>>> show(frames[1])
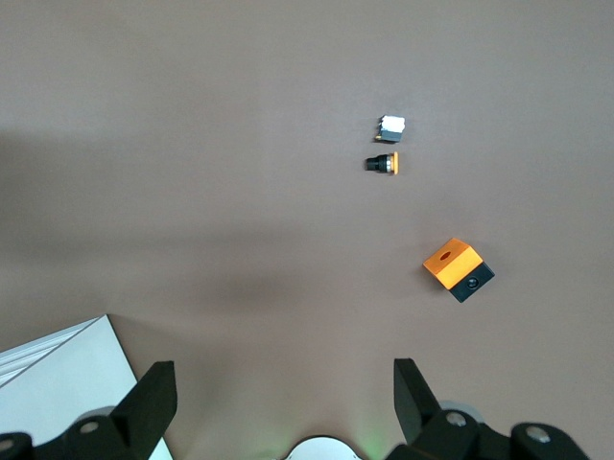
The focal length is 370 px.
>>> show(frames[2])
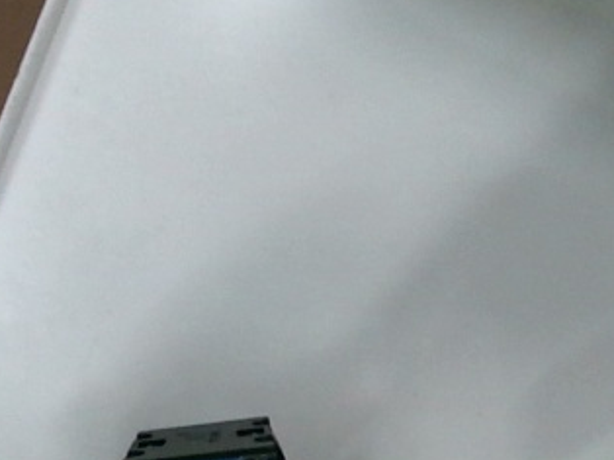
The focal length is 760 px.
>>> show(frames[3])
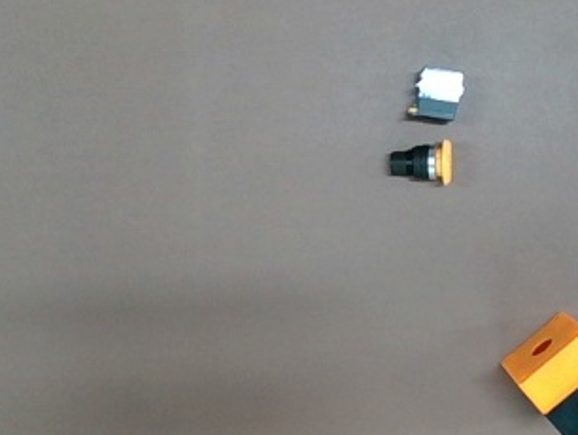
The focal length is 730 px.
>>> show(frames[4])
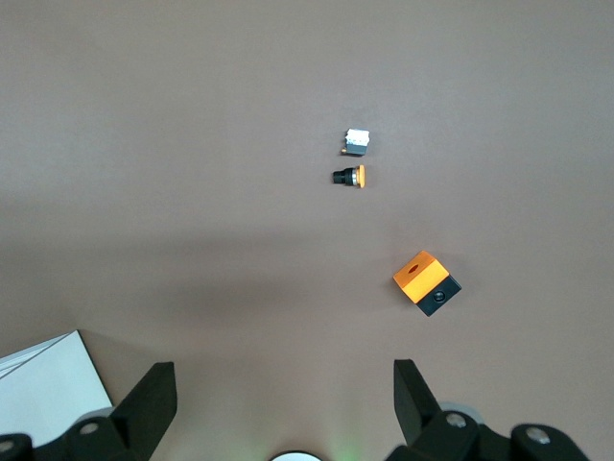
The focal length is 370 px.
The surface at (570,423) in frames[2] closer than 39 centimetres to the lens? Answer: yes
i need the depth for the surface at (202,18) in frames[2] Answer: The camera's distance to the surface at (202,18) in frames[2] comes out to 18.5 centimetres.
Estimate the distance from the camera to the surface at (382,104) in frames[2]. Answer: The distance between the lens and the surface at (382,104) in frames[2] is 19.0 centimetres.
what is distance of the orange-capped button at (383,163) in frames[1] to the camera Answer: The orange-capped button at (383,163) in frames[1] has a depth from the camera of 60.9 centimetres.
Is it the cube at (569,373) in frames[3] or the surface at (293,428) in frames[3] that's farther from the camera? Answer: Ranking the cube at (569,373) in frames[3] and the surface at (293,428) in frames[3] by depth, the farther comes out as the surface at (293,428) in frames[3].
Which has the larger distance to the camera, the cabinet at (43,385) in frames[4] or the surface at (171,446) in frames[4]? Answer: Depth comparison of the cabinet at (43,385) in frames[4] and the surface at (171,446) in frames[4]: the farther is the surface at (171,446) in frames[4].
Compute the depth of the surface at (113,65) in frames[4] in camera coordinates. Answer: Seen from the camera, the surface at (113,65) in frames[4] lies at a depth of 61.2 centimetres.
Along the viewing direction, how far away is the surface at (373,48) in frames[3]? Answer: By my estimate, the surface at (373,48) in frames[3] is 63.2 centimetres from the camera.
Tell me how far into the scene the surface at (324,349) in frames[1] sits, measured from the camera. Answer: The distance from the camera to the surface at (324,349) in frames[1] is 69.1 centimetres.
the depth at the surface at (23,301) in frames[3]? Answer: By my estimate, the surface at (23,301) in frames[3] is 67.1 centimetres from the camera.
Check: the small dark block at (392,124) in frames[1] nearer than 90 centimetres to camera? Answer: yes
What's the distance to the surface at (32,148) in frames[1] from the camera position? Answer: Relative to the camera, the surface at (32,148) in frames[1] sits at a depth of 63.8 centimetres.
